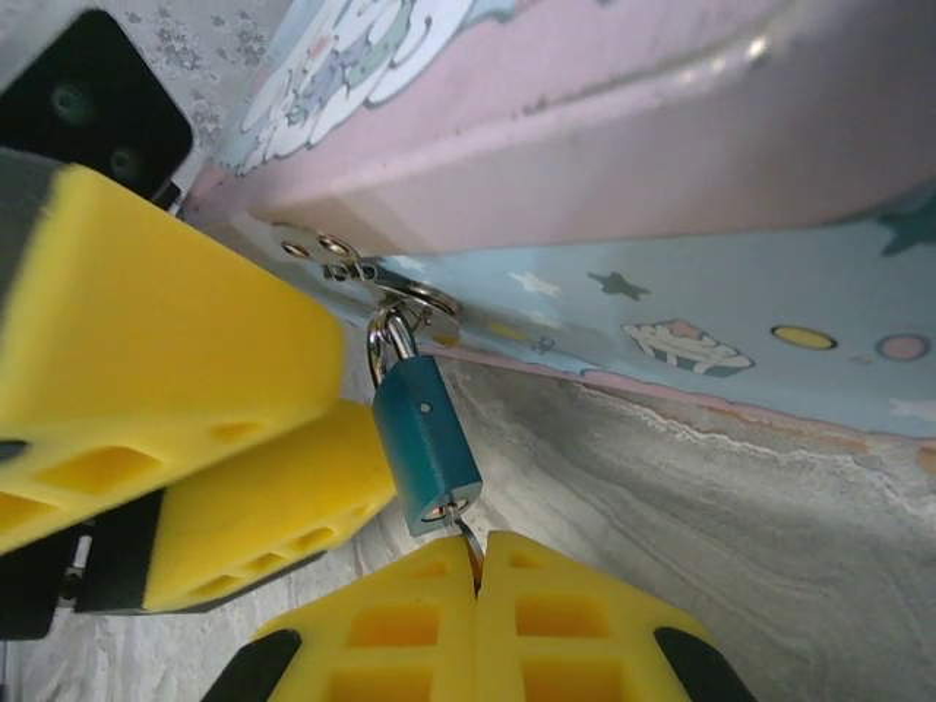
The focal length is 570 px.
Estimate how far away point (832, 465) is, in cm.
8.5
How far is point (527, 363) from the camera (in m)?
0.128
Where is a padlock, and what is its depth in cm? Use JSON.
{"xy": [430, 459], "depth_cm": 9.1}
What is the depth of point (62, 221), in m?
0.063
